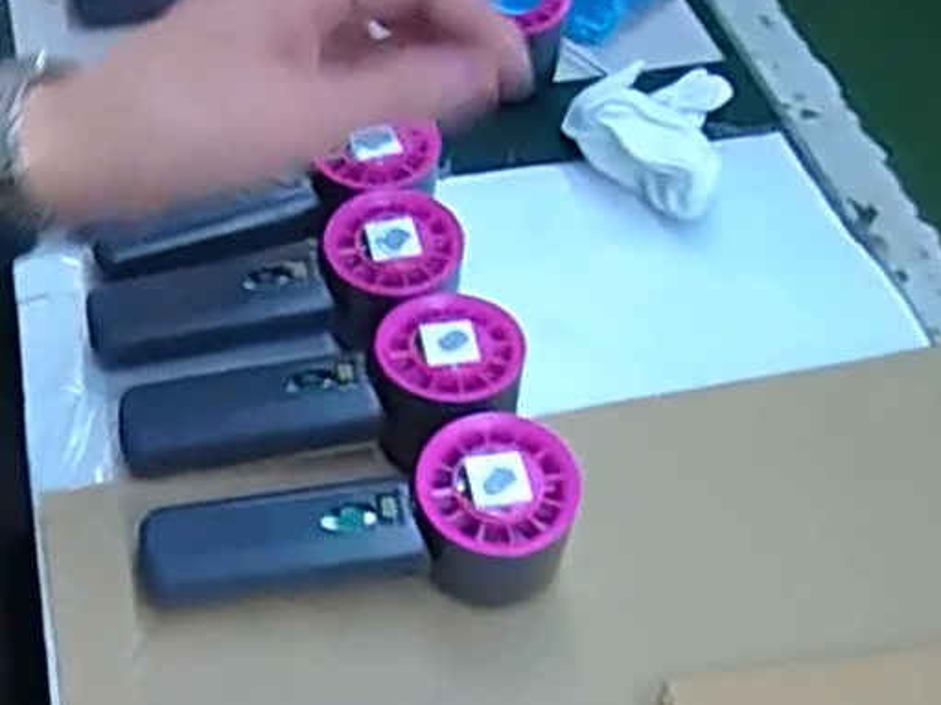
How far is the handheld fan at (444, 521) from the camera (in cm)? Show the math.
Edges: (148, 515), (579, 510)
True size ≈ 15.9 cm
Size in pixels = sqrt((579 - 148)^2 + (515 - 510)^2) = 431 px
Focal length ≈ 1140 px
Depth = focal length * true size / size in pixels = 1140 * 15.9 / 431 = 42.1 cm
